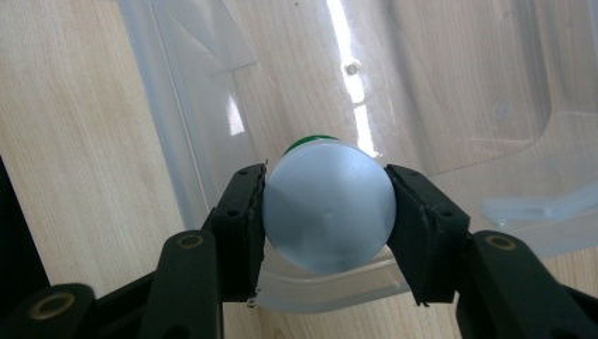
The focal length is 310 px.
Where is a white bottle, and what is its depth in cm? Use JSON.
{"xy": [327, 215], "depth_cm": 8.5}
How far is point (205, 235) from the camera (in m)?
0.071
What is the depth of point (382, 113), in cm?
18.2
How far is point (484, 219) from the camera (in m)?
0.187
